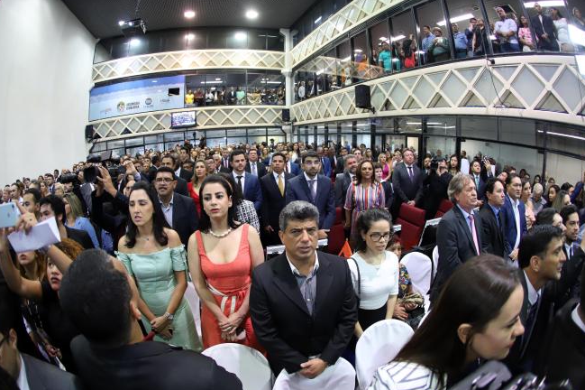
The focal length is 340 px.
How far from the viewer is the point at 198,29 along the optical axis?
50.9 feet

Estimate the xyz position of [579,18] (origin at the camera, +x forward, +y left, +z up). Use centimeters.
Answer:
(452, -376, 231)

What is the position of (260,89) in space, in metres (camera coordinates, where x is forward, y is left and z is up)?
(15.71, 1.49, 4.83)

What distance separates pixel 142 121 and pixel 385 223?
50.2 feet

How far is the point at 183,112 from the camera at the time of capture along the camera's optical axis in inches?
594

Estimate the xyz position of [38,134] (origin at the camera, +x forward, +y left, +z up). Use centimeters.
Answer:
(1040, 777, 186)

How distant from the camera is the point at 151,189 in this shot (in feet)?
7.88

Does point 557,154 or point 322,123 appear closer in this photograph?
point 557,154

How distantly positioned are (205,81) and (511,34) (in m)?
12.5

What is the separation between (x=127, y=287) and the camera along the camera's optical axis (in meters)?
1.03

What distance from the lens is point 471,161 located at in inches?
256

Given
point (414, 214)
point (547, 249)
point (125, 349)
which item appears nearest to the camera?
point (125, 349)

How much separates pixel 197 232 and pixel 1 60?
31.9ft

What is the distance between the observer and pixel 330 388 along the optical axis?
69.0 inches

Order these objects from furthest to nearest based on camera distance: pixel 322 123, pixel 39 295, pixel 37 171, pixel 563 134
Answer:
pixel 322 123
pixel 37 171
pixel 563 134
pixel 39 295

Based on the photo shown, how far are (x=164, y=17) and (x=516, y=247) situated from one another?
1548 centimetres

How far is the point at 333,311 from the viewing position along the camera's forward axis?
1.74 meters

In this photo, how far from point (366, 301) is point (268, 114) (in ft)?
47.2

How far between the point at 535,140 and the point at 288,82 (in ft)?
39.3

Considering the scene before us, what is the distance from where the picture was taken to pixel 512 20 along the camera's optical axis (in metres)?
5.59

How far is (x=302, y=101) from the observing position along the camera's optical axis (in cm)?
1438

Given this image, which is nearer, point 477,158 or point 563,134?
point 563,134

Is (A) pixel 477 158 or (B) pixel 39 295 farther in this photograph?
(A) pixel 477 158
